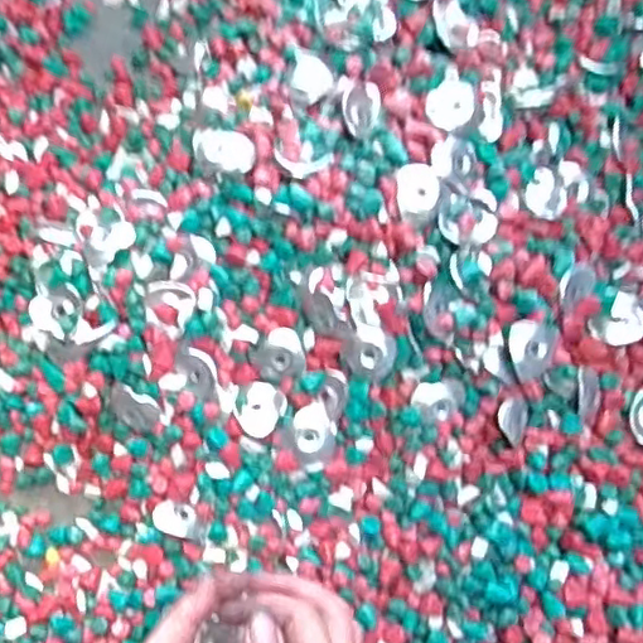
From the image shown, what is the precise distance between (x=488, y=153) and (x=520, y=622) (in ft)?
1.014

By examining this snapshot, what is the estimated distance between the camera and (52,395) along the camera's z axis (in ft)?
1.658

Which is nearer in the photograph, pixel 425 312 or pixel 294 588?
pixel 294 588

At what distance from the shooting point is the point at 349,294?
0.505 metres

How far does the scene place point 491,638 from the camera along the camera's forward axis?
478 mm

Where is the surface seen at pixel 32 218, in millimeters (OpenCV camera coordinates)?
(-212, -74, 550)

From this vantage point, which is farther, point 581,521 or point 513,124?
point 513,124

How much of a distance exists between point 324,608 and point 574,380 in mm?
253

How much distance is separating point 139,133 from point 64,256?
0.434ft

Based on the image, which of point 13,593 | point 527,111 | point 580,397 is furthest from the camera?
point 527,111

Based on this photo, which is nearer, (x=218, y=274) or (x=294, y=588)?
(x=294, y=588)

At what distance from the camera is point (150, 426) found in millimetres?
493

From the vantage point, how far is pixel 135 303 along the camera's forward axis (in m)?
0.499

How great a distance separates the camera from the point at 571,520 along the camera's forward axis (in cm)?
50.7

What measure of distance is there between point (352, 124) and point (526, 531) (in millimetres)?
292

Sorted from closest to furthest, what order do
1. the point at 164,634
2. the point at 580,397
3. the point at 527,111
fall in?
the point at 164,634 < the point at 580,397 < the point at 527,111

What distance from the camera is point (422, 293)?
489mm

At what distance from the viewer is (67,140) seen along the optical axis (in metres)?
0.580

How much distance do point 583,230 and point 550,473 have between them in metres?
0.168

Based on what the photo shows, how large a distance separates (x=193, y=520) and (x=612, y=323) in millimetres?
309

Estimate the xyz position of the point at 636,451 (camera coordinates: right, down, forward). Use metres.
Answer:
(0.214, 0.091, 0.531)

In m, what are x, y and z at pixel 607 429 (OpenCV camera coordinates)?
(0.192, 0.075, 0.527)

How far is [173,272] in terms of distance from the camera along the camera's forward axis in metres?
0.505
